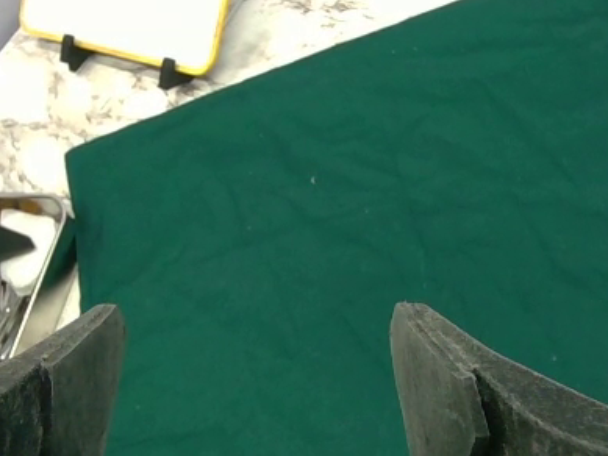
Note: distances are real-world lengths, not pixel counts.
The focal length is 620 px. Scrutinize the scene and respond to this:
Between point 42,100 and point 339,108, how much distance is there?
0.357 metres

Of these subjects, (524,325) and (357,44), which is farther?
(357,44)

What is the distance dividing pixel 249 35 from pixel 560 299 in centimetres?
40.4

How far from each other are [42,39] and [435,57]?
483 mm

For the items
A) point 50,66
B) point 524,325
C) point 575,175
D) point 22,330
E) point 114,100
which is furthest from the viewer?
point 50,66

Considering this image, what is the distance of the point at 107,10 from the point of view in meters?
0.644

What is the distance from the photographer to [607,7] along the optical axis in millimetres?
523

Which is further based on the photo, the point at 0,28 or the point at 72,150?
the point at 0,28

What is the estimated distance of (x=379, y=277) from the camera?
46.9 centimetres

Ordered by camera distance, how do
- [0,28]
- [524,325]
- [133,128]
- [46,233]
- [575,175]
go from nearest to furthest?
[524,325]
[575,175]
[46,233]
[133,128]
[0,28]

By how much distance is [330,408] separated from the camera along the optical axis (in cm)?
43.4

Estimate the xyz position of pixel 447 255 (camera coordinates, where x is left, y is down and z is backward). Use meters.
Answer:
(-0.107, 0.021, -0.462)

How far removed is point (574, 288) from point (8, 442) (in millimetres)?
411

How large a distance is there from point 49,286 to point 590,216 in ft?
1.433

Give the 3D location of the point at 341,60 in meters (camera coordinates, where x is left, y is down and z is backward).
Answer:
(-0.034, -0.156, -0.575)

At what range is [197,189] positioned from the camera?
557mm

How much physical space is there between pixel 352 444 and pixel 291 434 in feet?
0.146

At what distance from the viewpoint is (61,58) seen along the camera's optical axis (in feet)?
2.186

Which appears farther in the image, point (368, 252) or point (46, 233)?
point (46, 233)

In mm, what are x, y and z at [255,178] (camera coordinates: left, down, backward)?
(43, -43, -544)

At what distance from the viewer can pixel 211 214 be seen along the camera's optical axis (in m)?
0.539

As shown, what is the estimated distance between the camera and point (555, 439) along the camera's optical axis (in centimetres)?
6.6

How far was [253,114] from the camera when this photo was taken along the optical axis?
576 millimetres
